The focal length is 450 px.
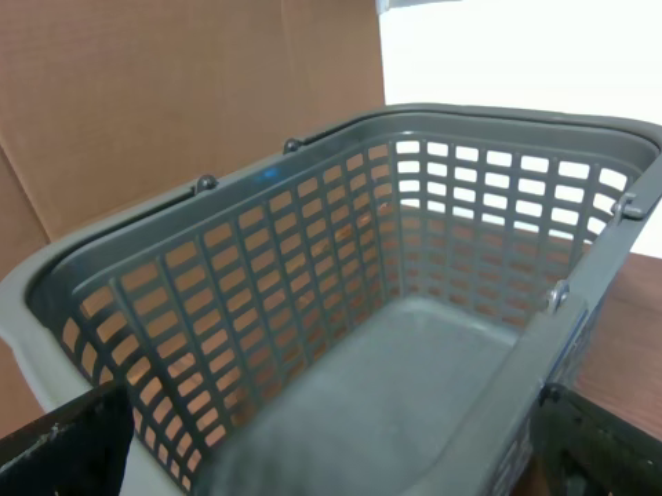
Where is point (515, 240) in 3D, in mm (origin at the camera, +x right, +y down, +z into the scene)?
(190, -8, 463)

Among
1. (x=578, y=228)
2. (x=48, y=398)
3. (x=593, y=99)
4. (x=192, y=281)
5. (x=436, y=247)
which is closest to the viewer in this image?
(x=48, y=398)

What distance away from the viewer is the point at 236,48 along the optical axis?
0.554 meters

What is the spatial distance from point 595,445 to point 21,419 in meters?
0.561

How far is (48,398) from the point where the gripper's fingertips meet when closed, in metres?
0.150

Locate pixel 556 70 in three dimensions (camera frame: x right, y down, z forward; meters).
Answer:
(0.317, -0.250, 0.628)

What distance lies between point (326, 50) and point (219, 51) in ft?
0.635

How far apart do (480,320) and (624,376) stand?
15.7cm

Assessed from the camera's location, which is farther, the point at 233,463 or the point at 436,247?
the point at 436,247

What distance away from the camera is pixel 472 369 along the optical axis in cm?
48.2

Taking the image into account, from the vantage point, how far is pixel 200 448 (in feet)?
1.398

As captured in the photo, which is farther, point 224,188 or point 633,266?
point 633,266

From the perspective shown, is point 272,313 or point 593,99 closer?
point 272,313

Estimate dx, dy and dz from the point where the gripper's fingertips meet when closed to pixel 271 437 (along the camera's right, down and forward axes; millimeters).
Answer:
(-59, 155, 351)

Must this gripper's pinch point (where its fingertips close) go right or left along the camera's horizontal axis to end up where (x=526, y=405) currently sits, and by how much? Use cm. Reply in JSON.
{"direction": "right", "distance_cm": 7.0}

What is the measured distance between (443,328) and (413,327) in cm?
3.6

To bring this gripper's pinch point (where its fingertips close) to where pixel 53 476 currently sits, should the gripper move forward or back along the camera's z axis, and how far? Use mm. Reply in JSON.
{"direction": "back", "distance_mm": 25}

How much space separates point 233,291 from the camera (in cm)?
39.8

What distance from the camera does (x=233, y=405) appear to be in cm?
44.4

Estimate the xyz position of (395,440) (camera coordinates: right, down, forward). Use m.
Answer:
(0.060, 0.182, 0.423)

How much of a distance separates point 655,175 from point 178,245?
0.328 meters

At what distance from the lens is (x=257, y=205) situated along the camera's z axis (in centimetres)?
39.9

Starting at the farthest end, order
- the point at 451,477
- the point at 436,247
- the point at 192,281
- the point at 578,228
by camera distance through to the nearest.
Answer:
the point at 436,247, the point at 578,228, the point at 192,281, the point at 451,477

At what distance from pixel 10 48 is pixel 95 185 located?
13.9cm

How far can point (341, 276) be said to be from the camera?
20.11 inches

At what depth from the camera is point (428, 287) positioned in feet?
1.878

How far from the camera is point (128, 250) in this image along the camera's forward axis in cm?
32.2
